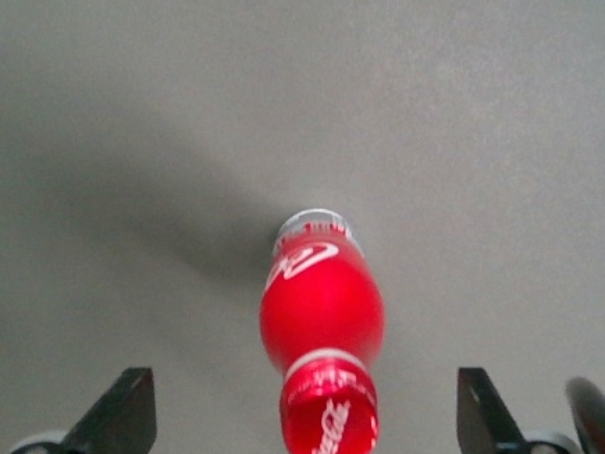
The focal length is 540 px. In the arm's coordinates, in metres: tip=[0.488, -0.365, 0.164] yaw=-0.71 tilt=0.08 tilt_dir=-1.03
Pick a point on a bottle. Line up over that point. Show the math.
Bottle: pixel (321, 319)
Going straight down, the gripper lands at: (299, 378)
Offset right in the picture ≈ 0.007 m
Offset up in the picture ≈ 0.016 m
Picture right, in the arm's axes = (cos(yaw), sin(yaw)) = (cos(-0.71), sin(-0.71)) = (0.758, -0.652)
Picture up, in the arm's axes = (-sin(yaw), cos(yaw)) = (0.652, 0.758)
Move = offset right · picture right + offset up · picture up = 0.007 · (0.758, -0.652) + 0.016 · (0.652, 0.758) = (0.016, 0.008) m
Goal = tip + move = (0.488, -0.365) + (0.016, 0.008) = (0.504, -0.357) m
Distance to move = √(0.016² + 0.008²) = 0.018 m
Already lined up (within 0.02 m)? 0.018 < 0.02, so yes
